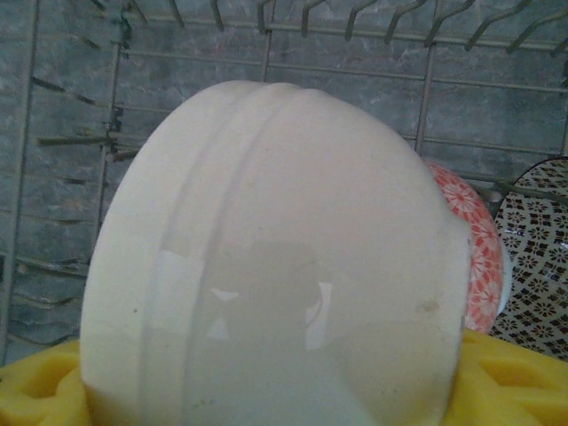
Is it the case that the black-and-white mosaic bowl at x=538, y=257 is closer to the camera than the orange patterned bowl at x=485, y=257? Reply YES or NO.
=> NO
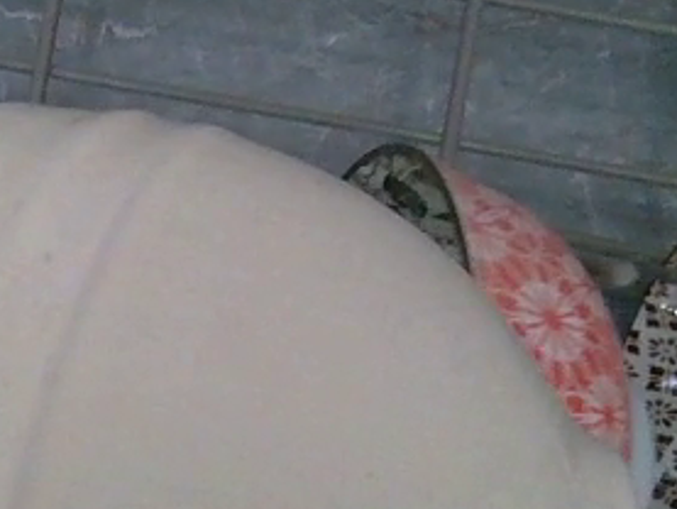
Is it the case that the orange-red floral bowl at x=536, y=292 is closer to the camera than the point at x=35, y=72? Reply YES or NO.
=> YES
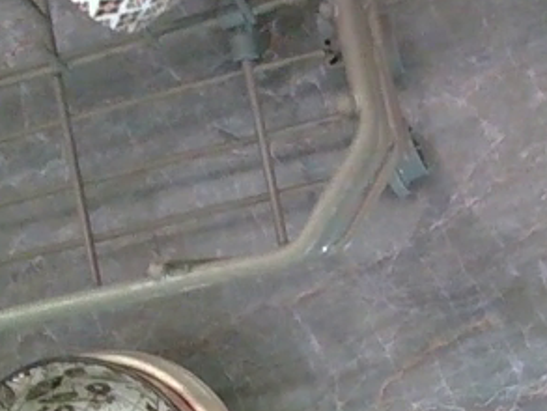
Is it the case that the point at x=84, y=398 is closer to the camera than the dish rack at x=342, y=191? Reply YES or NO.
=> NO
